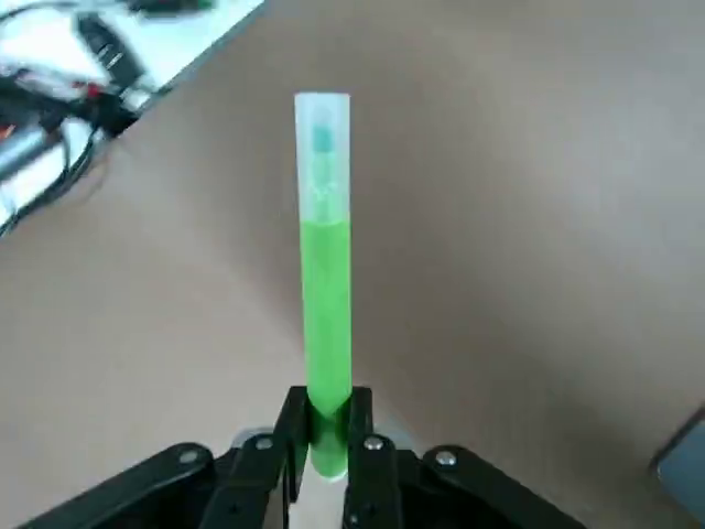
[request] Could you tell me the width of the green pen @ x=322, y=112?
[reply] About 1.4 centimetres
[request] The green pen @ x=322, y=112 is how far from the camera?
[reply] About 11.1 centimetres
